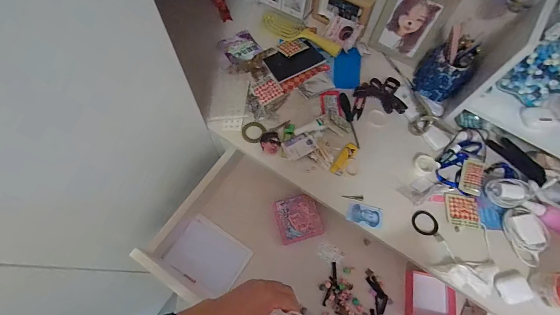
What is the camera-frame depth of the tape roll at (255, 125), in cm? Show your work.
Edge pixels: (241, 131), (266, 131)
Real size across the view ≈ 5.6 cm
Size in pixels = 266 - 241 = 25 px
Focal length ≈ 280 px
Distance from the camera = focal length · real size / size in pixels = 280 · 5.6 / 25 = 62.7 cm
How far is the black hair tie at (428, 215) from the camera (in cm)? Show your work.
Edge pixels: (411, 223), (438, 223)
Real size across the view ≈ 5.2 cm
Size in pixels = 438 - 411 = 27 px
Distance from the camera = focal length · real size / size in pixels = 280 · 5.2 / 27 = 53.9 cm
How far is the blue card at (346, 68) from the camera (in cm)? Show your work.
Edge pixels: (352, 48), (352, 89)
Real size across the view ≈ 9.9 cm
Size in pixels = 89 - 48 = 41 px
Distance from the camera = focal length · real size / size in pixels = 280 · 9.9 / 41 = 67.6 cm
